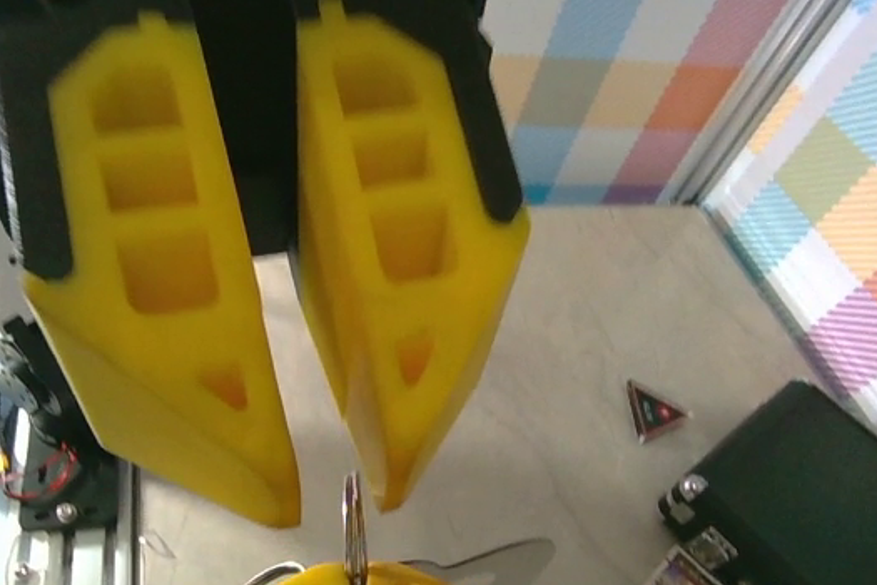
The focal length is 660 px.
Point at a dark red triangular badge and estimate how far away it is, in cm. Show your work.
Pixel: (655, 413)
Edge pixels: (643, 386), (666, 432)
Size in the image = sqrt((666 - 643)^2 + (432 - 386)^2) = 51 px
Actual size ≈ 5.1 cm
Depth = focal length * actual size / size in the image = 660 * 5.1 / 51 = 66.0 cm
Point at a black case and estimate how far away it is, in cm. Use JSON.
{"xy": [794, 492], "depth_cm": 53.2}
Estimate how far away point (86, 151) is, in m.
0.079
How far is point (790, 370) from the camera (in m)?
0.710
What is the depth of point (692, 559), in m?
0.535
